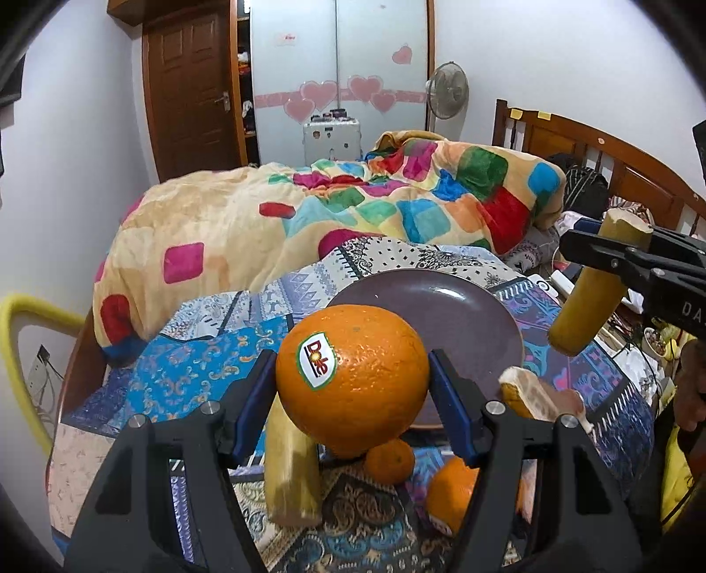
1. what is distance of the spot at [226, 408] to the camera
7.1 cm.
2. From where this photo was taken, how far away is the patterned bedsheet near [198, 366]?
23.0 cm.
3. Does the camera see the bunched colourful blanket near [353, 206] at a greater distance than the small tangerine near [391, 461]? True or false?
True.
4. In terms of distance to the camera, which is greater: the peeled pomelo wedge near [529, 392] or the large orange near [353, 378]?
The peeled pomelo wedge.
5. Of the dark purple plate near [467, 308] and the spot at [303, 65], which is a longer way from the camera?
The spot at [303, 65].
6. I'm wondering how far the peeled pomelo wedge near [529, 392] is from the bunched colourful blanket near [353, 206].
52.6 cm.
7. Between the spot at [276, 91] and the spot at [339, 191], which is at greater depth?
The spot at [276, 91].
8. Which is farther away in this picture, the spot at [347, 516] or the spot at [121, 269]?
The spot at [121, 269].
